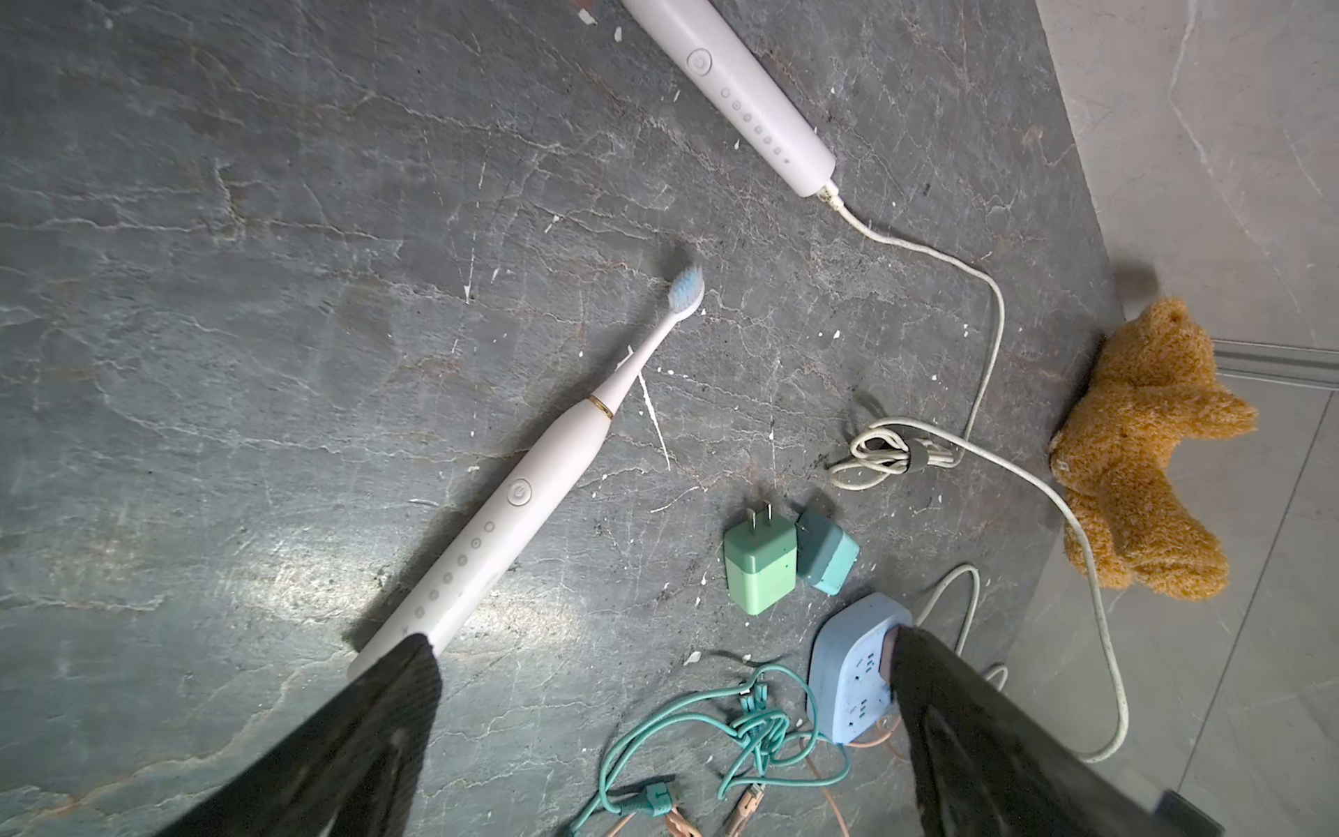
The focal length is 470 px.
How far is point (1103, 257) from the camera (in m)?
0.538
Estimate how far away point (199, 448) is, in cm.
15.1
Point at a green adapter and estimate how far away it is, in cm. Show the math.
Pixel: (760, 542)
Opposite edges: (726, 564), (796, 558)
Span in the image = sqrt((796 - 726)^2 + (564 - 558)^2) = 70 px
True span: about 4.4 cm
Depth = focal length * true span / span in the image = 470 * 4.4 / 70 = 29.5 cm
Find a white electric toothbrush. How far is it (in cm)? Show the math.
Pixel: (499, 530)
Opposite edges: (516, 466), (559, 502)
Span in the image = sqrt((559 - 516)^2 + (502 - 466)^2) = 56 px
True span: about 2.3 cm
Depth = focal length * true span / span in the image = 470 * 2.3 / 56 = 19.3 cm
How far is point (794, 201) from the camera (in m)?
0.265
